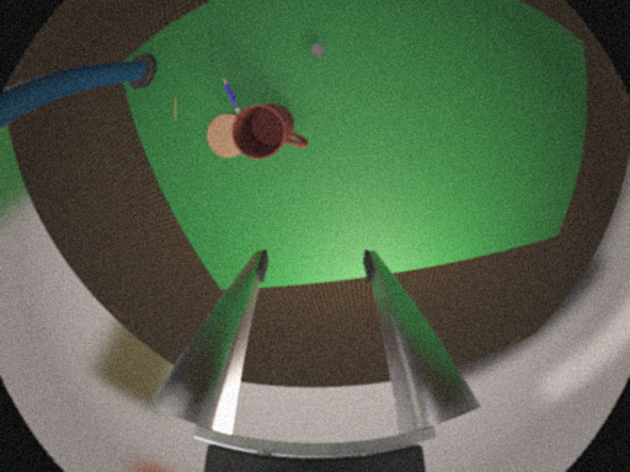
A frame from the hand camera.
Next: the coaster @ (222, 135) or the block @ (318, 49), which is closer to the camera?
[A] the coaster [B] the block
[B]
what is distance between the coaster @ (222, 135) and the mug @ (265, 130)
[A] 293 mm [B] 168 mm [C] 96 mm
[C]
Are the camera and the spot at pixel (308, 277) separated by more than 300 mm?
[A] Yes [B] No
[A]
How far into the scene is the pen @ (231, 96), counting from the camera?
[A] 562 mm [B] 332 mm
[B]
